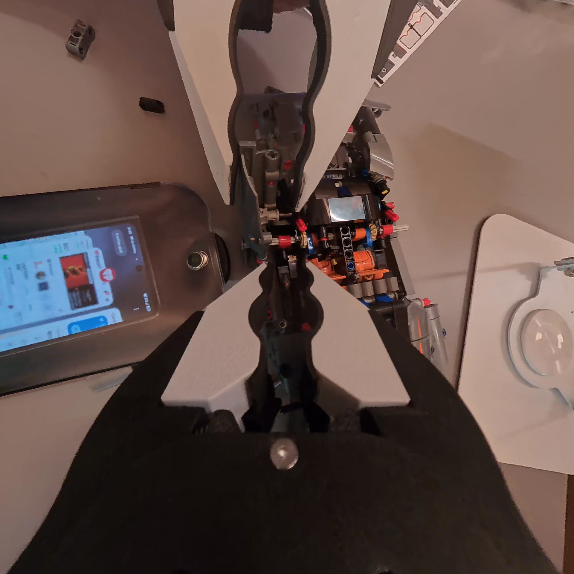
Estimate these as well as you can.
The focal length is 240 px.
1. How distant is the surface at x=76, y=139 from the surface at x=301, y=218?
0.16 meters.
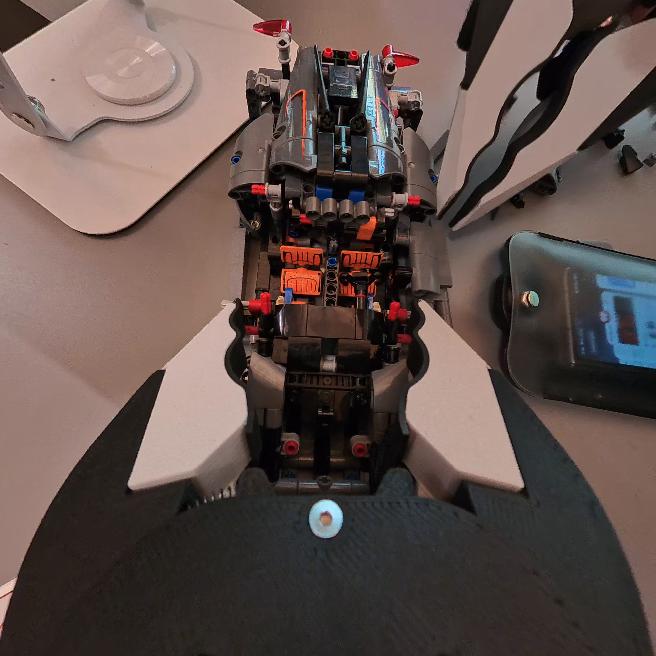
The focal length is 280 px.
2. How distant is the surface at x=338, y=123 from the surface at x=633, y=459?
0.27 meters.
